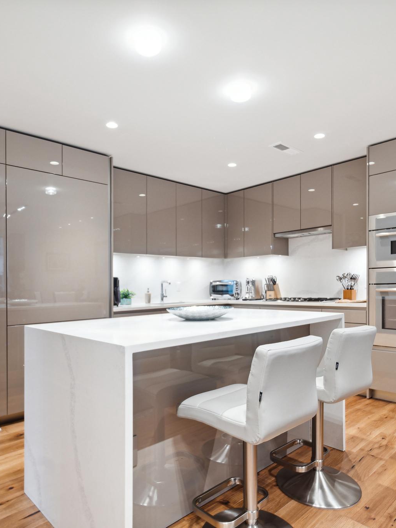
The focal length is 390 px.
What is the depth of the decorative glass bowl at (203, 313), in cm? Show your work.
Edges: (167, 308), (232, 308)
Real size ≈ 34.5 cm
Size in pixels = 232 − 167 = 65 px
Distance from the camera = focal length × real size / size in pixels = 390 × 34.5 / 65 = 207.0 cm
